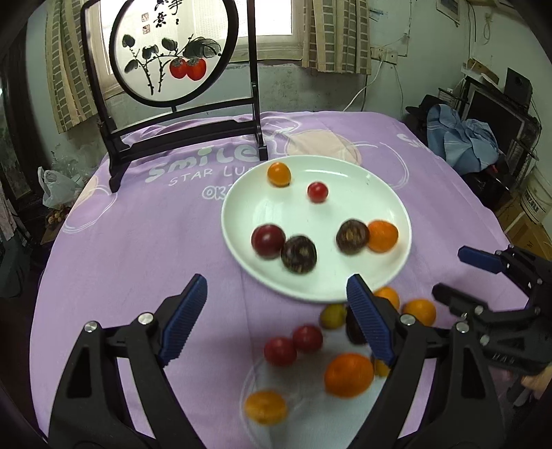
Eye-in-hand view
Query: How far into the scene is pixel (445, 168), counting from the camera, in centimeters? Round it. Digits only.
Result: 38
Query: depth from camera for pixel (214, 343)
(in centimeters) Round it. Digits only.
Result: 18
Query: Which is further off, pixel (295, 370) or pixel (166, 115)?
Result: pixel (166, 115)
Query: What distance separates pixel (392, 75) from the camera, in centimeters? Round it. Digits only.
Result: 87
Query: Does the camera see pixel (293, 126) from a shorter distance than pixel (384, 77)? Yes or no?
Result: yes
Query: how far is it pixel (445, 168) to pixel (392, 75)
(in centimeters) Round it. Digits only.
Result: 88
